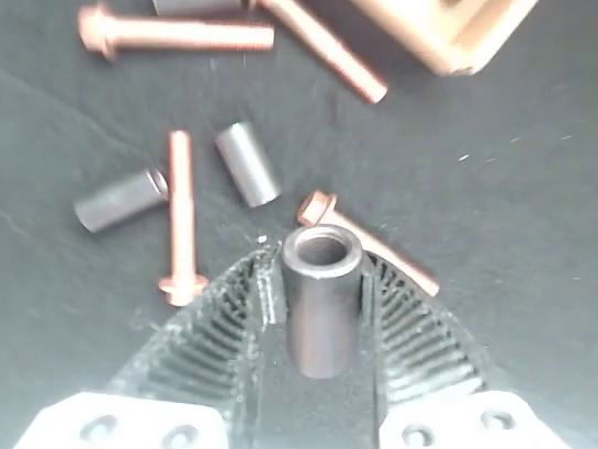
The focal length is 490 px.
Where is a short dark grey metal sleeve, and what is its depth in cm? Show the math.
Location: (322, 313)
Edges: (323, 225), (323, 378)
Size in the image = 378 − 225 = 153 px
Physical size ≈ 4.2 cm
Distance = focal length × physical size / size in the image = 490 × 4.2 / 153 = 13.5 cm
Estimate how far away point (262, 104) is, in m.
0.220
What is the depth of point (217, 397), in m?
0.085
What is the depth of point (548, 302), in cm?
25.0
